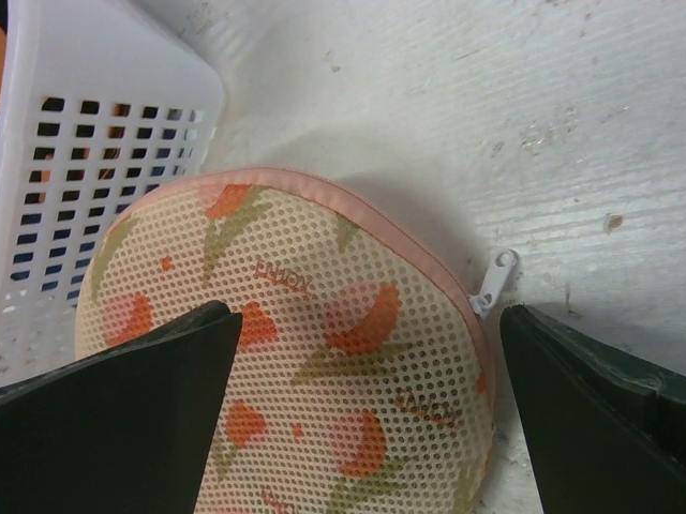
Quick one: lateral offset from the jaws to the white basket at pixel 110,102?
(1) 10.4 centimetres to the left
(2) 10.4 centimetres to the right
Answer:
1
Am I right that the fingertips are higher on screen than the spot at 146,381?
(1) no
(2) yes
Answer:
2
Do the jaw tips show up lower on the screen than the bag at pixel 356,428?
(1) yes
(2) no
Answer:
2
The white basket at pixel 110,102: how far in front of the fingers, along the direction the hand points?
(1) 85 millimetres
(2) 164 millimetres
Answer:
1
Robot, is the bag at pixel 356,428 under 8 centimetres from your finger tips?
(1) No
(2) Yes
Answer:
2
